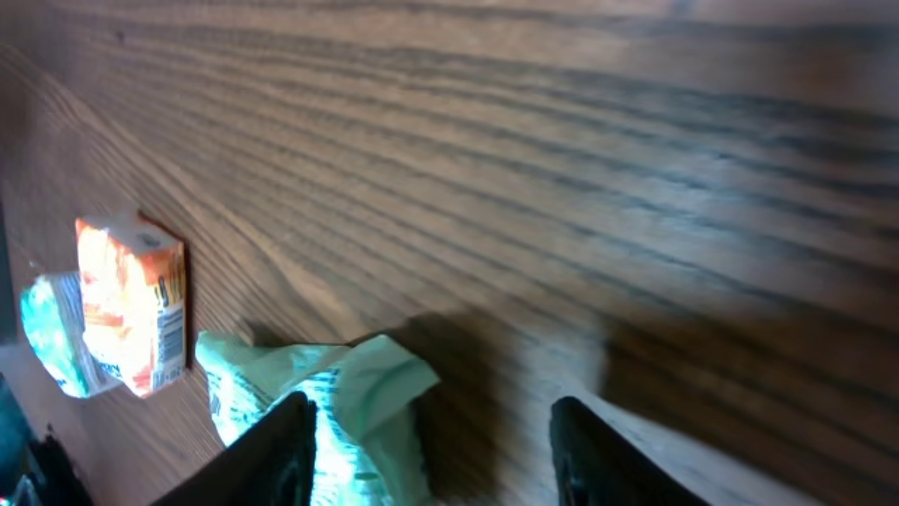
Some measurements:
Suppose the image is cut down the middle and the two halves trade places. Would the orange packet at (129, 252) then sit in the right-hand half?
yes
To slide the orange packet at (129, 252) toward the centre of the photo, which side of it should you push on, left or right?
left
